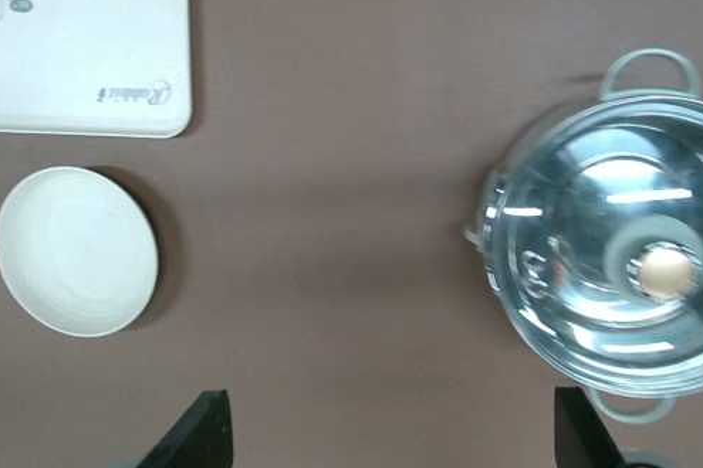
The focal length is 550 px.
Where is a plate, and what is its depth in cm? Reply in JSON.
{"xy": [74, 251], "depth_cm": 64.2}
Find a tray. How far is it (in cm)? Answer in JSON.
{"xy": [78, 29], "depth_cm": 59.4}
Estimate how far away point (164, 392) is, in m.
0.658
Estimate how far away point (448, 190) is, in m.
0.572
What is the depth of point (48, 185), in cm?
62.2
